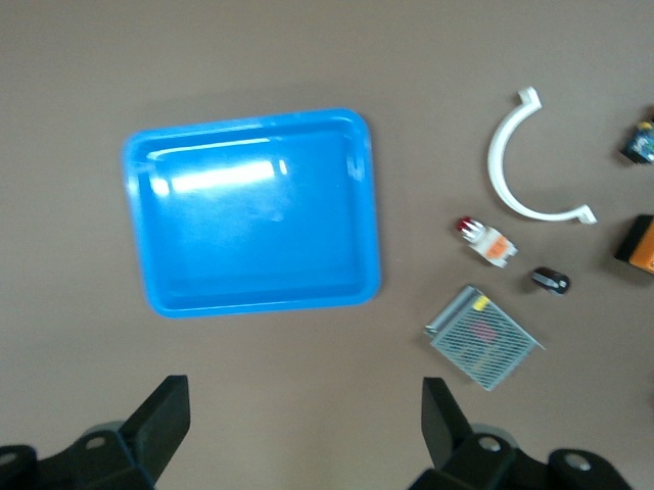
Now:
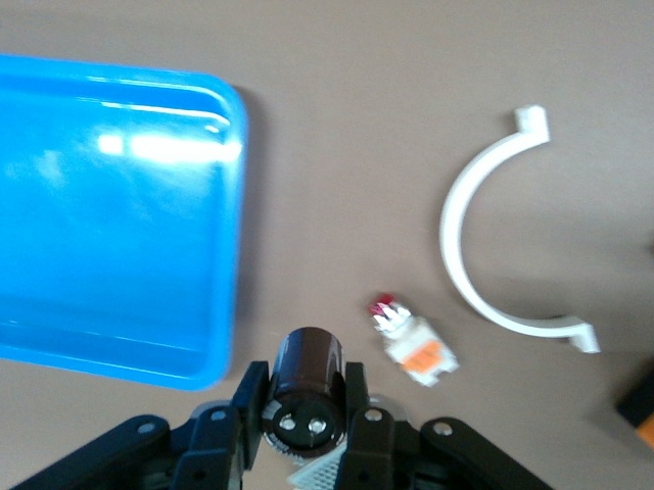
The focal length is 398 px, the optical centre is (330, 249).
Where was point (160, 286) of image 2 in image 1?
[321, 246]
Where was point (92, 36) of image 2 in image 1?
[255, 100]
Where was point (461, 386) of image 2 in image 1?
[520, 265]
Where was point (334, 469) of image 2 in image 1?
[457, 330]
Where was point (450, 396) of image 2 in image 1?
[514, 273]
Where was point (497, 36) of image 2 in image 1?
[499, 53]
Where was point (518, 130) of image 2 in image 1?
[522, 103]
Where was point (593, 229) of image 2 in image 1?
[577, 151]
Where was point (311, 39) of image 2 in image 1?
[391, 76]
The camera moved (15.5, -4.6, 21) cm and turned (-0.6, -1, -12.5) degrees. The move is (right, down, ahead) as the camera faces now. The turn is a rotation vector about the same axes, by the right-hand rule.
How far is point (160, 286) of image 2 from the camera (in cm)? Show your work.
In image 1: (321, 246)
Lens distortion: small
Corrected for the turn = (321, 246) rotated by (0.6, 1, 12.5) degrees = (329, 241)
Parallax in x = 329 − 160 = 169 px
Pixels from centre = 329 − 330 = -1 px
Depth = (focal length × move right − pixels from centre × move ahead) ÷ parallax = (398 × 15.5 − (-1) × 21) ÷ 169 = (6169 − (-21)) ÷ 169 = 6190 ÷ 169 = 36.6 cm
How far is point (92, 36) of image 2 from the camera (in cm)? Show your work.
In image 1: (255, 100)
Lens distortion: small
Corrected for the turn = (255, 100) rotated by (0.6, 1, 12.5) degrees = (296, 84)
Parallax in x = 296 − 92 = 204 px
Pixels from centre = 296 − 330 = -34 px
Depth = (focal length × move right − pixels from centre × move ahead) ÷ parallax = (398 × 15.5 − (-34) × 21) ÷ 204 = (6169 − (-714)) ÷ 204 = 6883 ÷ 204 = 33.7 cm
